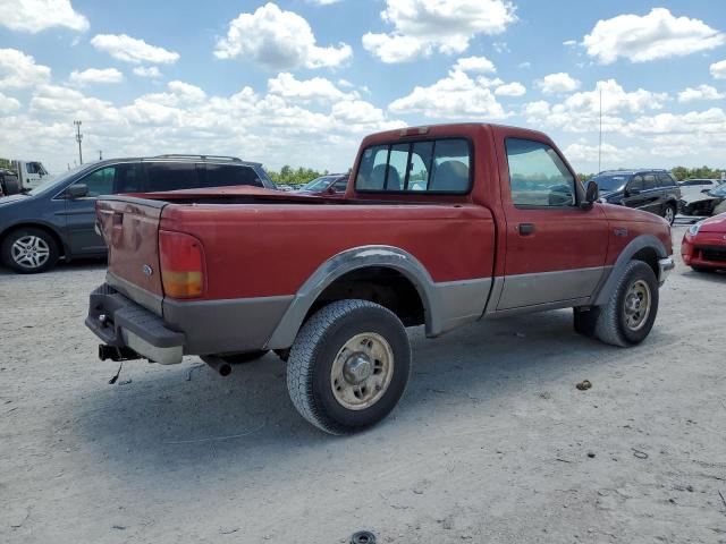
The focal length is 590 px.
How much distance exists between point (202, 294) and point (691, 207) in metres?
19.9

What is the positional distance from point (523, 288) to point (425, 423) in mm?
1299

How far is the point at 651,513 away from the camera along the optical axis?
2625 millimetres

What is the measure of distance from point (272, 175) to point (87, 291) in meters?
61.0

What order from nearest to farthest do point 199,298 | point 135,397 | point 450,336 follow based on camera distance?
point 199,298, point 135,397, point 450,336

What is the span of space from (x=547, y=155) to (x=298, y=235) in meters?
2.47

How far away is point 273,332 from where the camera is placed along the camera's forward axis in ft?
10.3

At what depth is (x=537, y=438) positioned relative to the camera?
3387 millimetres

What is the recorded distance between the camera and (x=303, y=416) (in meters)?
3.36

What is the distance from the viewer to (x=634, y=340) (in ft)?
17.1

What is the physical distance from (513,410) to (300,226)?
186cm

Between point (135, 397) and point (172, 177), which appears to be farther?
point (172, 177)

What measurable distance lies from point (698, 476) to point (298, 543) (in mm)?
2009

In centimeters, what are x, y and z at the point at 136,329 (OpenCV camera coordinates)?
(-117, 30, 305)

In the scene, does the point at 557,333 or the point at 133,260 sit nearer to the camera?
the point at 133,260

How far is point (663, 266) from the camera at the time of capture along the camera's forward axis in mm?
5371

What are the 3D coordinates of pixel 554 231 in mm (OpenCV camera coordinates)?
(1426, -301, 4406)

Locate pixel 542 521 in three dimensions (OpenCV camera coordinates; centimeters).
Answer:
(78, 109, 257)

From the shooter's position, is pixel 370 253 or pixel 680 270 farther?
pixel 680 270

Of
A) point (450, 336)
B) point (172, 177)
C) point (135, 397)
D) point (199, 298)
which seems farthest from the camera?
point (172, 177)

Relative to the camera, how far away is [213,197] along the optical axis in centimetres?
471

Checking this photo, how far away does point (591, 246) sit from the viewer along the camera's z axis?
473 centimetres

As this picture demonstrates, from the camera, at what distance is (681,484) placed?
2.88 metres
